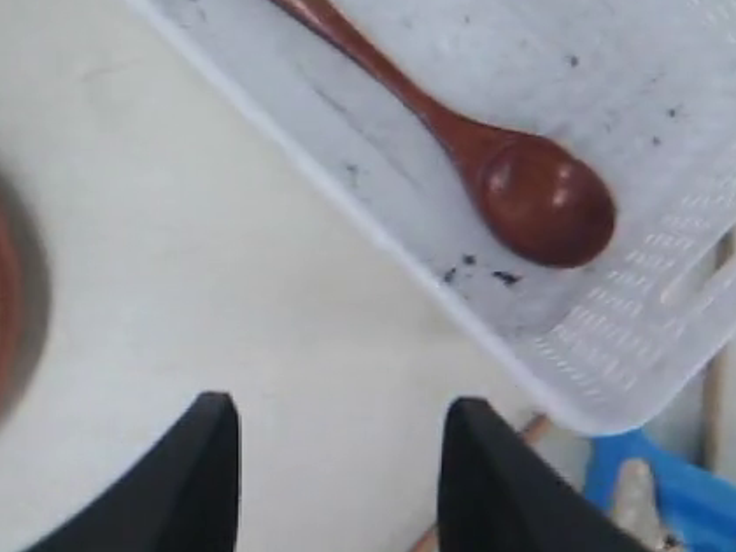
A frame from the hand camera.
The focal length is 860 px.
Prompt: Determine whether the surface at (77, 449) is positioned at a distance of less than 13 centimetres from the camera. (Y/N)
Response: N

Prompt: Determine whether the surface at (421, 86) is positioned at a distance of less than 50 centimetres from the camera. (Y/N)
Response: Y

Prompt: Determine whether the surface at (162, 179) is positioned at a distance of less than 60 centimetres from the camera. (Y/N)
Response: Y

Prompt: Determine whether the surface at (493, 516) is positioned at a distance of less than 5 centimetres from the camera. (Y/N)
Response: N

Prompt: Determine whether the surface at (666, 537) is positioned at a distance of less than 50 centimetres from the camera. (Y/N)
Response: Y

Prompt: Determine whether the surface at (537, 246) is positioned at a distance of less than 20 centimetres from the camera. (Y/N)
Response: N

